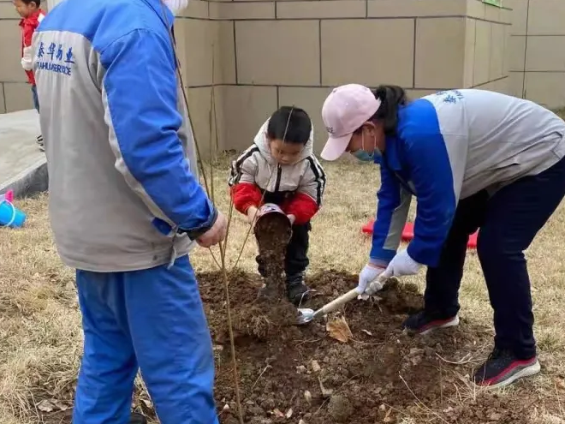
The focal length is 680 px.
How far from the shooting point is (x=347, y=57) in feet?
22.1

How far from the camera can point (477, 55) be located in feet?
22.4

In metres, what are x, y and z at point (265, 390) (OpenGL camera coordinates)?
(-0.07, -0.77, -2.96)

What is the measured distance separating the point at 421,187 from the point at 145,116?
111 cm

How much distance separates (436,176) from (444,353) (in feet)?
3.25

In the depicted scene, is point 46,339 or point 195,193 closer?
point 195,193

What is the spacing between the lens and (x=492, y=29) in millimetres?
7484

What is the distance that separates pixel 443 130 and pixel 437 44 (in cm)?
420

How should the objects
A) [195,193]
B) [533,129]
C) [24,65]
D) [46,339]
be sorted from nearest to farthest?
[195,193]
[533,129]
[46,339]
[24,65]

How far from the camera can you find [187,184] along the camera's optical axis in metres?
1.88

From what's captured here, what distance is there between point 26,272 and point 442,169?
2.53m

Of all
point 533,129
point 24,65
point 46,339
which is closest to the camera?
point 533,129

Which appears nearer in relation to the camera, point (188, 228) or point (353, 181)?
point (188, 228)

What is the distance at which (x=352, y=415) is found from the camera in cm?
274

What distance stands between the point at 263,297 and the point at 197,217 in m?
1.72

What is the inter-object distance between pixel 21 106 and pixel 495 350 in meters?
6.66

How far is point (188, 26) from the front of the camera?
670 centimetres

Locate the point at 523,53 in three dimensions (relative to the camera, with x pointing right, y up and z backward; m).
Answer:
(4.04, 2.66, -11.02)

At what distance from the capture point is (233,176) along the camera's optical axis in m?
3.38

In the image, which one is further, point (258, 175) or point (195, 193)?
point (258, 175)

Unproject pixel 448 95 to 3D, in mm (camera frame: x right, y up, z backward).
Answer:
(659, 464, -2646)

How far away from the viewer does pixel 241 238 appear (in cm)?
467

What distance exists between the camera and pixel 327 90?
6.93m
